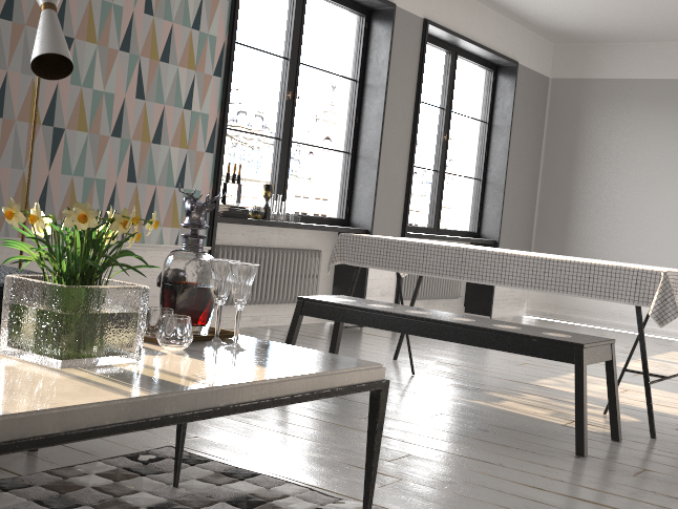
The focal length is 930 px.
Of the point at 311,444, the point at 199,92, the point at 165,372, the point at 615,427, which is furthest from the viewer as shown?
the point at 199,92

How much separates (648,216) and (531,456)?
6231 millimetres

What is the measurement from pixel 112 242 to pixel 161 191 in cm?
357

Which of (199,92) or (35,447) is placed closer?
(35,447)

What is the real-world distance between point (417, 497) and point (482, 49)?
21.0ft

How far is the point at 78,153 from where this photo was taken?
520 cm

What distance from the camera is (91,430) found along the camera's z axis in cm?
167

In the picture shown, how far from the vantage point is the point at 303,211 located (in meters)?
56.3

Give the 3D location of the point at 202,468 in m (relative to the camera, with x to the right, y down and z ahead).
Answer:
(-0.44, 0.70, 3.09)

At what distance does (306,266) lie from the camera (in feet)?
23.7

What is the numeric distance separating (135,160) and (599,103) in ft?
19.1

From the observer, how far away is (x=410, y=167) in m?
7.88

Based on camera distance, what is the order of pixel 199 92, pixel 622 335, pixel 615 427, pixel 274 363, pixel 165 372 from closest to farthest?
pixel 165 372 → pixel 274 363 → pixel 615 427 → pixel 199 92 → pixel 622 335

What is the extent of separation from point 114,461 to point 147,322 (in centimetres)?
83

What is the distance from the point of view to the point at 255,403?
202 centimetres

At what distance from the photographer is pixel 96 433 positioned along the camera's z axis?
1.68 m

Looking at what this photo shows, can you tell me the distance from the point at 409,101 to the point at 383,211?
0.98 metres

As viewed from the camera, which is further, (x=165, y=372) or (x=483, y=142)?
(x=483, y=142)

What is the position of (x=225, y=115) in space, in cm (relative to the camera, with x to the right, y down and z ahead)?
(-73, -89, 602)

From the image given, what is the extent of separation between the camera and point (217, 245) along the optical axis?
645cm

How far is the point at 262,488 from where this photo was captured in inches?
115

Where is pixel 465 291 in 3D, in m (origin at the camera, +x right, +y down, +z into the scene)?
(1.31, 0.38, 9.54)

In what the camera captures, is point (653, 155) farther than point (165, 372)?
Yes
